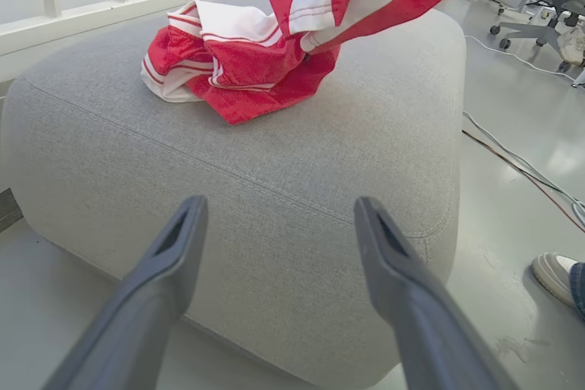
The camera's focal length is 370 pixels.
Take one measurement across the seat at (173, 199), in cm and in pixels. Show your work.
Physical size ~ 53.0 cm
Endpoints: (17, 199), (460, 199)
Size in pixels = 460 - 17 = 443 px
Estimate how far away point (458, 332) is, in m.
0.066
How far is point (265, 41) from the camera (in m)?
0.358
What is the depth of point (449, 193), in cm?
37.6
